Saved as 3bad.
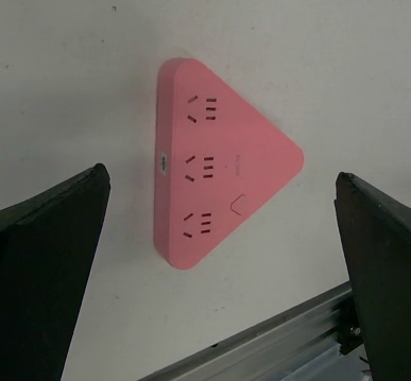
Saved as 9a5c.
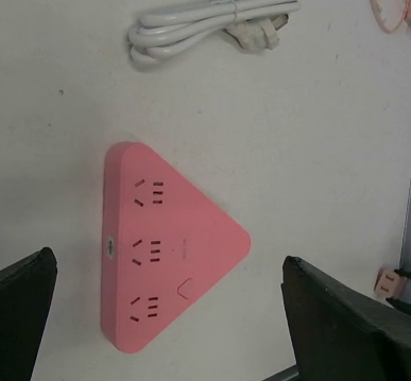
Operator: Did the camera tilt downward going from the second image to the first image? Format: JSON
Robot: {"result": "yes"}
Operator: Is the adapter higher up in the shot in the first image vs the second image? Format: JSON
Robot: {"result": "yes"}
